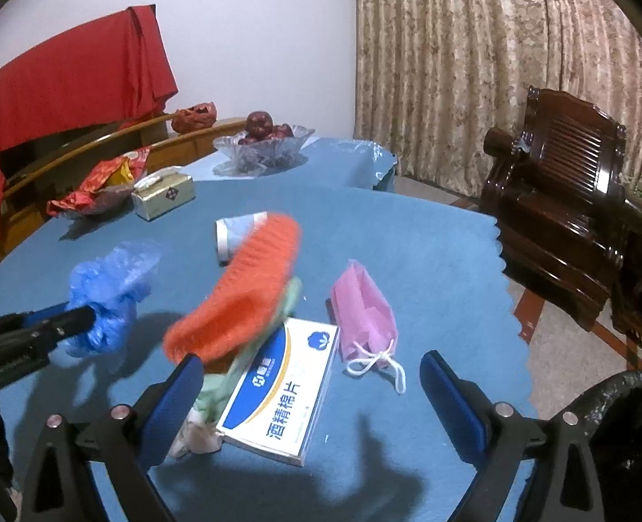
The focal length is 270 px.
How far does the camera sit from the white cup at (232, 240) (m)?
approx. 0.299 m
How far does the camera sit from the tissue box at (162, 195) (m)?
approx. 0.449 m
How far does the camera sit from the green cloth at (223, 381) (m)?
approx. 0.150 m
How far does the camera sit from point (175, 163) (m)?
approx. 1.133 m
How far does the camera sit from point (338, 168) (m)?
approx. 0.657 m
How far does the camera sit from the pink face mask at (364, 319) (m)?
approx. 0.200 m
